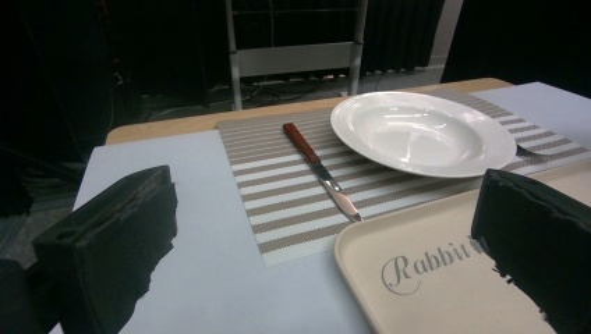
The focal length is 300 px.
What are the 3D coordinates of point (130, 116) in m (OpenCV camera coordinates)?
(-0.845, -0.263, 1.538)

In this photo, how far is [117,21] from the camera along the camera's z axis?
163.3 centimetres

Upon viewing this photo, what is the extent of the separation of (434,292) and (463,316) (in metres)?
0.023

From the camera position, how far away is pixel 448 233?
0.269 m

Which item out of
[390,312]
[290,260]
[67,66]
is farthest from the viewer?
[67,66]

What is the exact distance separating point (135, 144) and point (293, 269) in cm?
28.1

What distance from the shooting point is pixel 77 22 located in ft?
3.511

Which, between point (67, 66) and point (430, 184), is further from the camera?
point (67, 66)

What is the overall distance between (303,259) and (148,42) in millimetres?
1764

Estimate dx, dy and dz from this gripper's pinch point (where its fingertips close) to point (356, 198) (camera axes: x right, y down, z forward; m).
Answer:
(0.052, 0.024, 0.197)

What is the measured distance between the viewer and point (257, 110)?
0.526m

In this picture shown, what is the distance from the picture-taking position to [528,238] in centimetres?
6.9

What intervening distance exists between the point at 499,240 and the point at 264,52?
1.790 metres

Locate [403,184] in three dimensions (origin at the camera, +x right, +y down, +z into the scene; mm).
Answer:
(117, 18, 329)

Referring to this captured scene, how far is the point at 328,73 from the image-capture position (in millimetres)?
2363

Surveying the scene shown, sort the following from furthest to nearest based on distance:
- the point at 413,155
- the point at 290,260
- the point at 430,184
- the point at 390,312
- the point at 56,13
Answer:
1. the point at 56,13
2. the point at 413,155
3. the point at 430,184
4. the point at 290,260
5. the point at 390,312

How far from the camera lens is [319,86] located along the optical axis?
2279 mm

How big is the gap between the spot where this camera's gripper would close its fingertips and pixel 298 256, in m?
0.152

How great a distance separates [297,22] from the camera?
191.3 cm

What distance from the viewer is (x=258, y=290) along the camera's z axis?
22.5 centimetres

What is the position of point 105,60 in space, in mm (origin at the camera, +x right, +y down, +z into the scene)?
(-733, -413, 1155)

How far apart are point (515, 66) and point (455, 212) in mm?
1193

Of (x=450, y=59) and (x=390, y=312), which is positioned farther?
(x=450, y=59)

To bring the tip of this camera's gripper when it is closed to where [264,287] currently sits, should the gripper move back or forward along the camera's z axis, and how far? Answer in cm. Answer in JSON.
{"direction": "forward", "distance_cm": 11.3}

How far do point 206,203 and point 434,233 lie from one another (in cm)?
21.5

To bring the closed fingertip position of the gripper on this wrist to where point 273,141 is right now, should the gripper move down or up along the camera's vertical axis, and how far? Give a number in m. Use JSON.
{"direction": "up", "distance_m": 0.042}

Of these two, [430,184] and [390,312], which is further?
[430,184]
